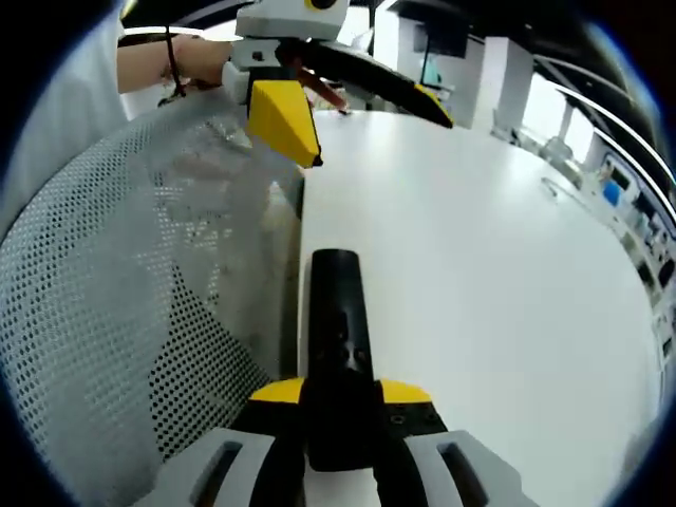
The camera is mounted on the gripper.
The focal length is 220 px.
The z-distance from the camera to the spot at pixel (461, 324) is 14.9 centimeters.
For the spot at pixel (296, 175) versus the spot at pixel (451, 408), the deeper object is the spot at pixel (296, 175).
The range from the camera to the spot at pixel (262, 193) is 20.9 centimeters.
